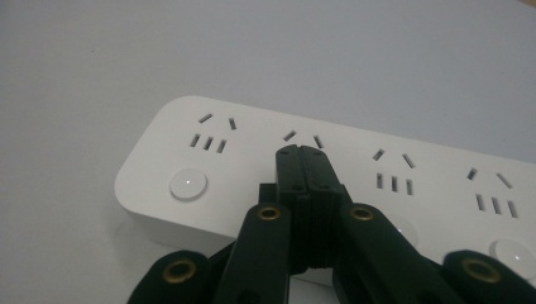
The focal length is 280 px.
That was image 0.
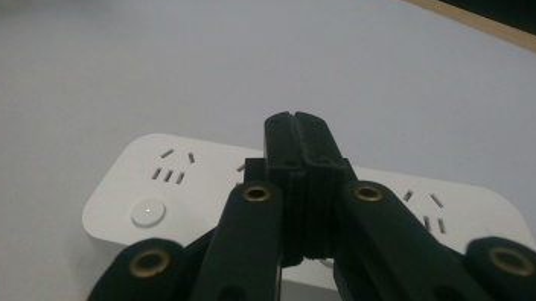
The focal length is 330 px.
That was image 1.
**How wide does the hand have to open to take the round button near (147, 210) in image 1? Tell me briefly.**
About 1.5 centimetres, judging by the image.

